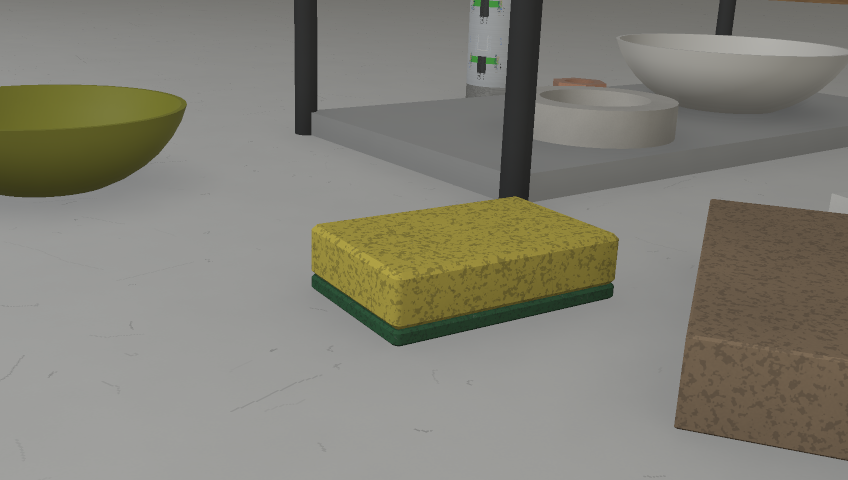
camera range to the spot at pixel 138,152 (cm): 47.7
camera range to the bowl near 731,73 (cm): 67.7
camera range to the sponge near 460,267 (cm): 32.0
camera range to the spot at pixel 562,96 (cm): 65.4
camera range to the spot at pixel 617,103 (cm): 65.3
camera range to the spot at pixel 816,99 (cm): 82.3
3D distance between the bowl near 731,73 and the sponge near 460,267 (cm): 43.9
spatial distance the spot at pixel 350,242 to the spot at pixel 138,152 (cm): 19.1
